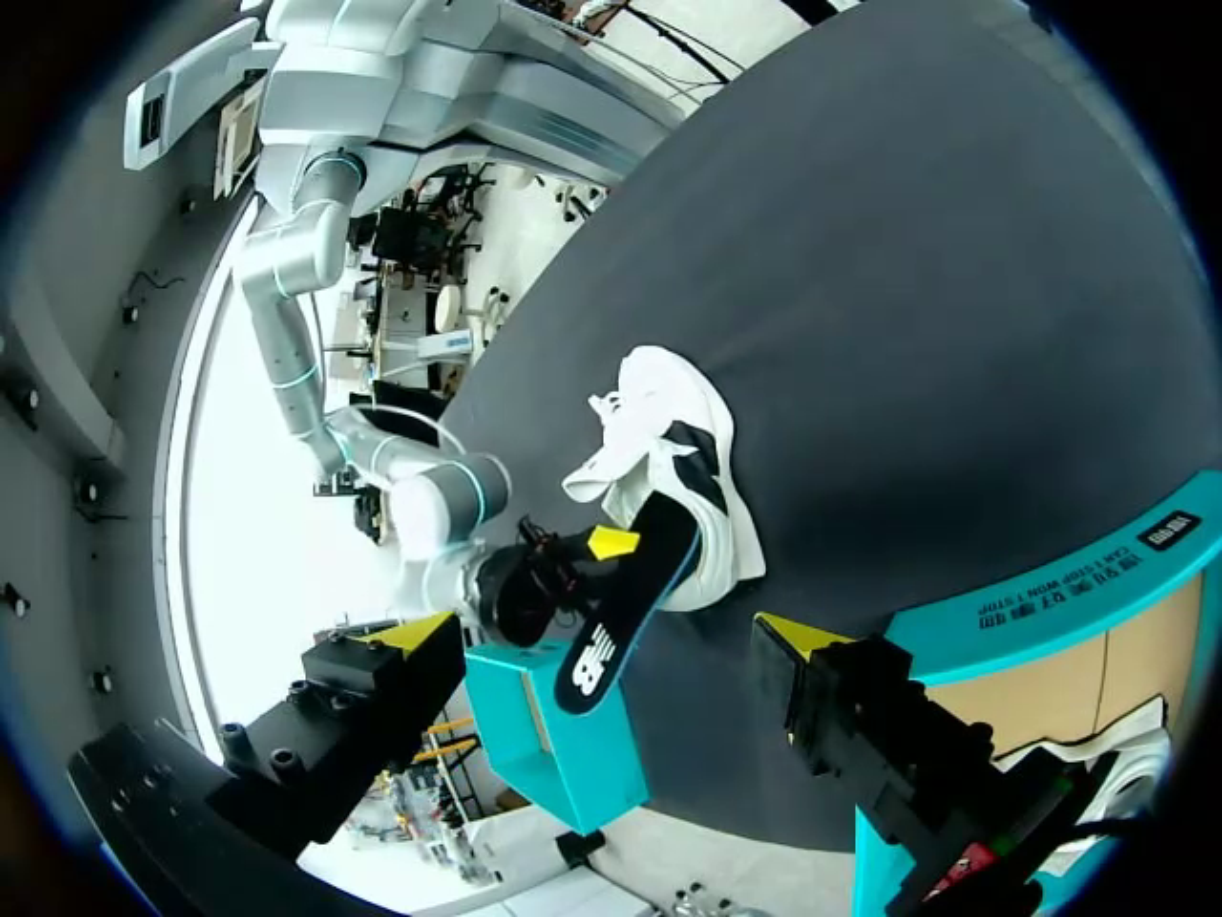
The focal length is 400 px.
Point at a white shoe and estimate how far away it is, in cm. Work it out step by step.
Position in the image: (669, 425)
Edge pixels: (604, 398), (755, 575)
Size in the image = sqrt((755 - 604)^2 + (575 - 398)^2) = 233 px
Real size: about 24.1 cm
Depth = focal length * real size / size in the image = 400 * 24.1 / 233 = 41.4 cm
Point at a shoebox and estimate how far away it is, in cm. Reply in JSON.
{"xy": [575, 765], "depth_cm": 45.5}
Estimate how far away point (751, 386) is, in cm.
38.6
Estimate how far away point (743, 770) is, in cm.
37.6
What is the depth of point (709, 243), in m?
0.411
